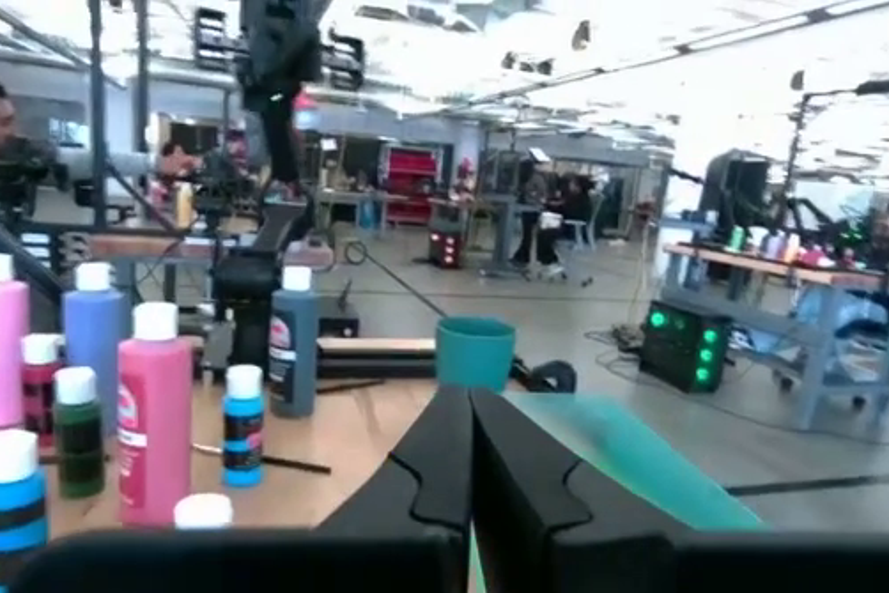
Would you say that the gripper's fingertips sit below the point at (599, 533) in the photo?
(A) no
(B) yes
A
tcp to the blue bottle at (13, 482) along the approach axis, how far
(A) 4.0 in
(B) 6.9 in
B
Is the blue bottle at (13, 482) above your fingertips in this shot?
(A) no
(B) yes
A
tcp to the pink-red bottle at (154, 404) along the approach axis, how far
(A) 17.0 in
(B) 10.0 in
B
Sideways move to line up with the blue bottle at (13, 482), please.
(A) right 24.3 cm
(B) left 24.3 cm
B
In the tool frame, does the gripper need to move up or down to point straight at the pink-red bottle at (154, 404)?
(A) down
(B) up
A
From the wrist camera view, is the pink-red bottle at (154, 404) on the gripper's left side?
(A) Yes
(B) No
A
